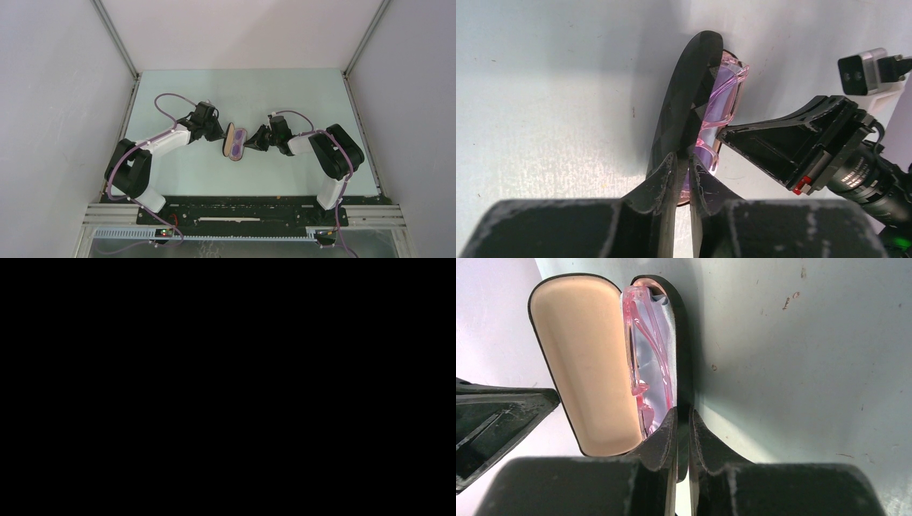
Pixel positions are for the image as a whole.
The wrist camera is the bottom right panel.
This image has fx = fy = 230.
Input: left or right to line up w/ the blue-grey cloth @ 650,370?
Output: left
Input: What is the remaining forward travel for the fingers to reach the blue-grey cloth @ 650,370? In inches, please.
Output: 1.0 inches
